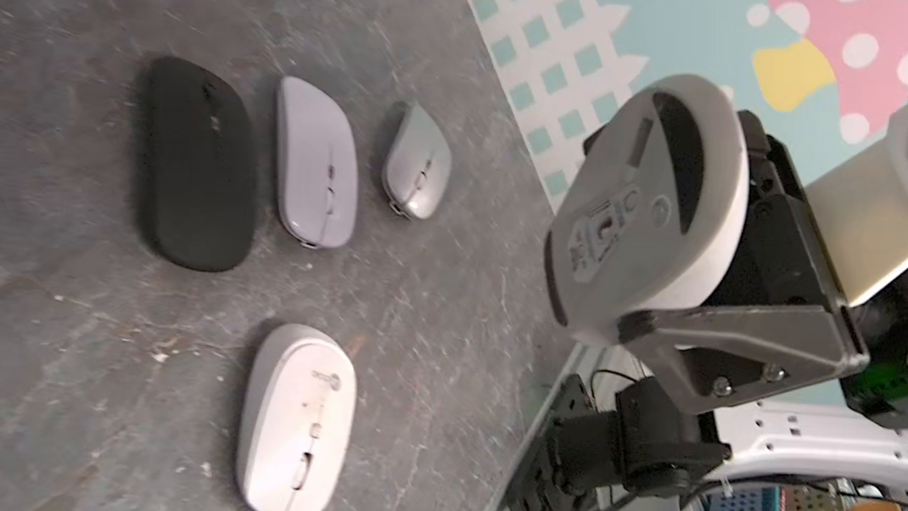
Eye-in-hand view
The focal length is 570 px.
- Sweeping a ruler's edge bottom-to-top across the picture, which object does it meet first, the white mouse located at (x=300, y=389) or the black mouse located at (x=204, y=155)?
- the white mouse
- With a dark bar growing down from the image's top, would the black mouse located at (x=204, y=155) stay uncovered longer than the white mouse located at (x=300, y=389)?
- no
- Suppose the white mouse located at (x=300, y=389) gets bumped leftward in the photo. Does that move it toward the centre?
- no
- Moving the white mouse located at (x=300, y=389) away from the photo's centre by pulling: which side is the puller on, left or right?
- left
